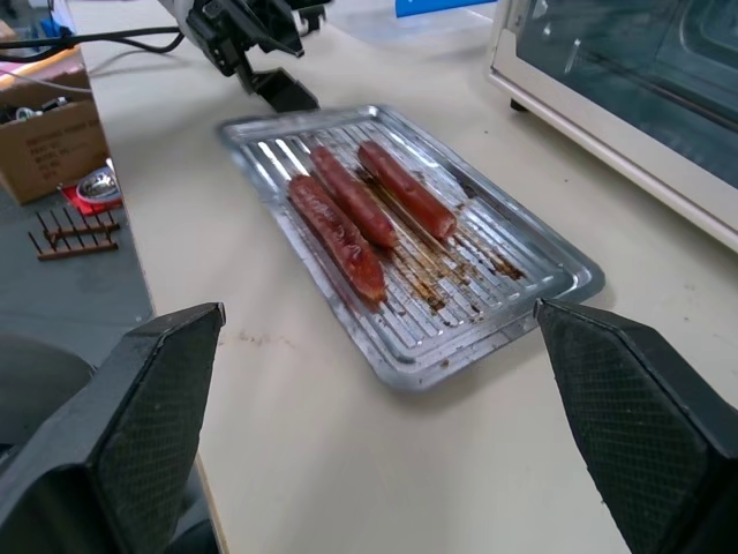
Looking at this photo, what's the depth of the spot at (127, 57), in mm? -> 472
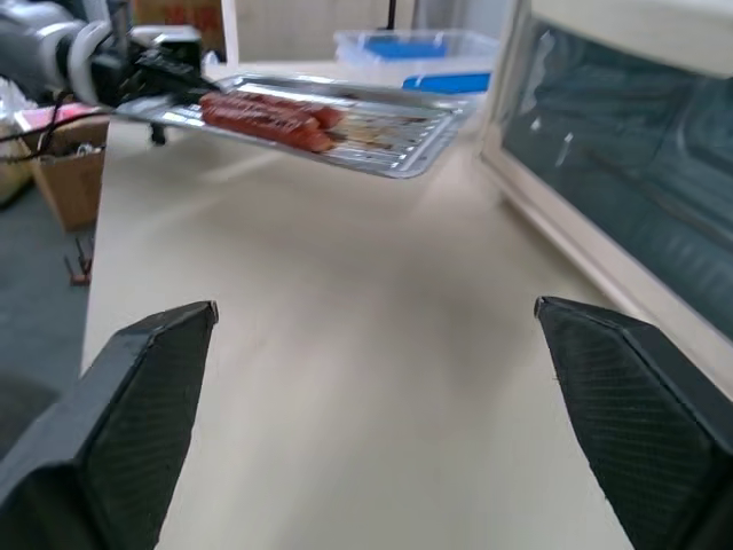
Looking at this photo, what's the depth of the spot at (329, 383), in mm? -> 227
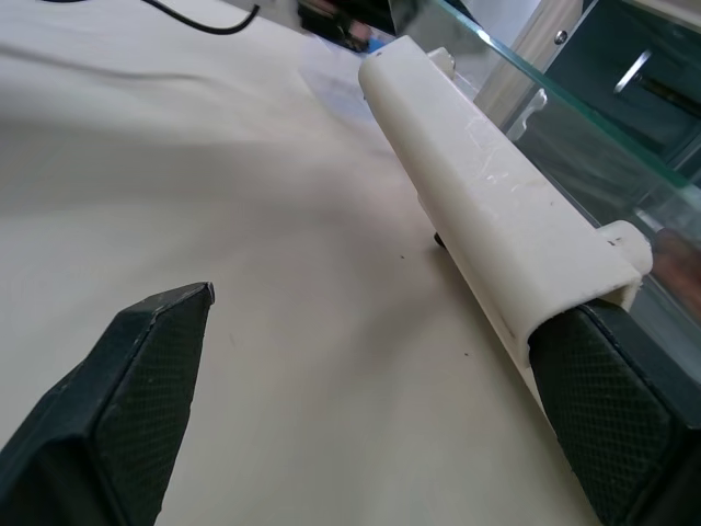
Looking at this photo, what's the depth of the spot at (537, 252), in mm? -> 90
